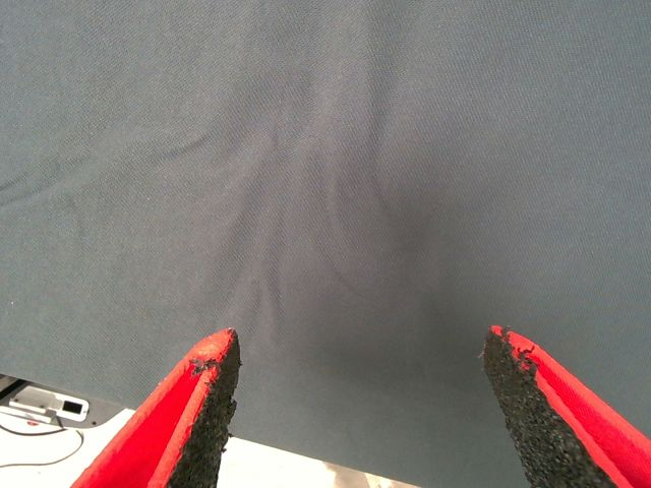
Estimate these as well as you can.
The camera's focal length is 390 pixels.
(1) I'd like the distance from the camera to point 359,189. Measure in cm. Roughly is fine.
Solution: 17 centimeters
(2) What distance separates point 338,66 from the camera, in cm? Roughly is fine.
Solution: 15 centimeters
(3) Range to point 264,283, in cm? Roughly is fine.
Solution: 18 centimeters
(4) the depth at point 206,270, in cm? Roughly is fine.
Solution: 17 centimeters
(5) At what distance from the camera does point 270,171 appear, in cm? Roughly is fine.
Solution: 16 centimeters
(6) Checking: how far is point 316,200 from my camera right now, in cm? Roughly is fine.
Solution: 17 centimeters
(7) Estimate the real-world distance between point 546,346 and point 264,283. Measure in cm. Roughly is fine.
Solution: 15 centimeters
